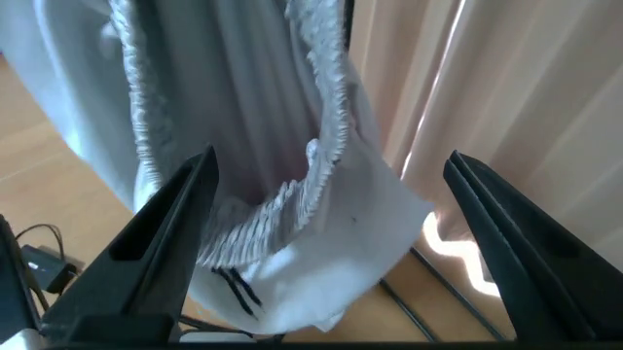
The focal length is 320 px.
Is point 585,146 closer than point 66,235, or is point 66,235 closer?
point 585,146

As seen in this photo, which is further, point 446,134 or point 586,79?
point 446,134

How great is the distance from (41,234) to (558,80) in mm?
1628

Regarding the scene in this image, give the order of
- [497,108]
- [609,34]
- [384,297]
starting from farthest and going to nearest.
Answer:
[384,297] > [497,108] > [609,34]

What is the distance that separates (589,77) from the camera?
0.55 meters

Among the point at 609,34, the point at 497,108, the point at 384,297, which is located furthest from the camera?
the point at 384,297

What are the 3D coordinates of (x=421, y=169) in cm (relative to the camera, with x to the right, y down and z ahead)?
(36.4, -2.7, 102.9)

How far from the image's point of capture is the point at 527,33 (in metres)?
0.58

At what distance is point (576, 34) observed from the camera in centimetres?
52.0

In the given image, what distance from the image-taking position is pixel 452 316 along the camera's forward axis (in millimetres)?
978

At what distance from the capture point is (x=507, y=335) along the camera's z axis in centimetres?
92.3

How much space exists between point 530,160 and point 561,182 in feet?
0.25

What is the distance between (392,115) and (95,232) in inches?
45.03

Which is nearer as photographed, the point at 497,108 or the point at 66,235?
the point at 497,108

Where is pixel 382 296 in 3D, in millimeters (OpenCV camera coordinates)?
(235, 385, 1020)

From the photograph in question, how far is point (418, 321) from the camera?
966mm

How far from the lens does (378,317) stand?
0.98 m

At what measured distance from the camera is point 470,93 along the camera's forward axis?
2.475 ft

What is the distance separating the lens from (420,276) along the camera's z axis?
3.468 ft

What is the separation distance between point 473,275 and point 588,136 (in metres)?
0.59

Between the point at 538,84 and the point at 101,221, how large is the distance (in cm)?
141.6

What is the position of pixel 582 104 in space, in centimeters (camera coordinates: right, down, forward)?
(51.0, -13.8, 57.7)

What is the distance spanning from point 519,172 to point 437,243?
1.416 ft
